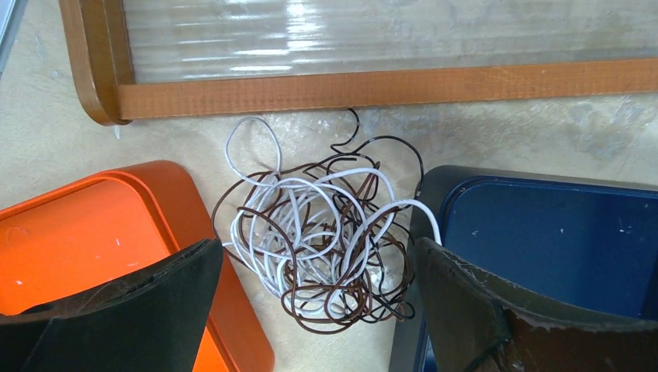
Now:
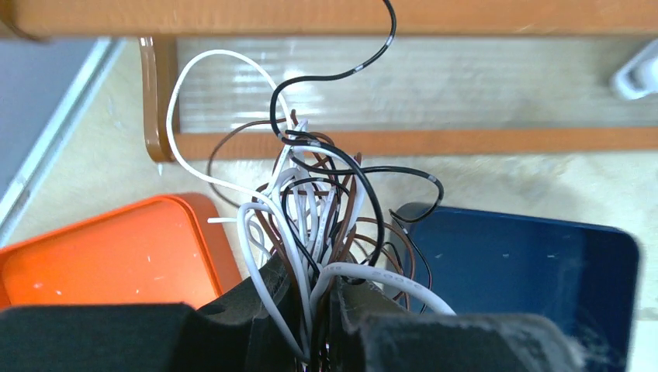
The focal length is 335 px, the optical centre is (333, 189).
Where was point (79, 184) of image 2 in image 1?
[19, 154]
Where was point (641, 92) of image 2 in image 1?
out of view
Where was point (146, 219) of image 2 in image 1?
[108, 195]
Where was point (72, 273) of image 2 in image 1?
[31, 260]
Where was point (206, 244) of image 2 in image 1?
[171, 233]
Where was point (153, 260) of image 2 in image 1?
[123, 243]
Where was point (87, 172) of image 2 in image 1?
[26, 138]
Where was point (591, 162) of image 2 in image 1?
out of view
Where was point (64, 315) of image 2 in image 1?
on the gripper
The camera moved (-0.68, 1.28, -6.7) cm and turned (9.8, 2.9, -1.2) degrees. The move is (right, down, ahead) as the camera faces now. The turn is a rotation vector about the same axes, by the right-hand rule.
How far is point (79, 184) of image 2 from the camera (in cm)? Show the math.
Same point in image 1: (19, 154)
Lens distortion: small
Corrected for the turn = (19, 154) rotated by (-9.8, -2.9, 1.2) degrees = (-12, 204)
Shift in x = -12 - 79 = -91 px
Pixels from centre = -12 - 333 = -345 px
Depth = (focal length * move right - pixels from centre * move ahead) / shift = (335 * (-0.68) - (-345) * (-6.7)) / (-91) = (-227.8 - 2311.5) / (-91) = -2539.3 / (-91) = 27.9 cm
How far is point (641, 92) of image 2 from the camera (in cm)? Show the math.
Same point in image 1: out of view, so can't triangulate
Estimated depth ≈ 27.9 cm
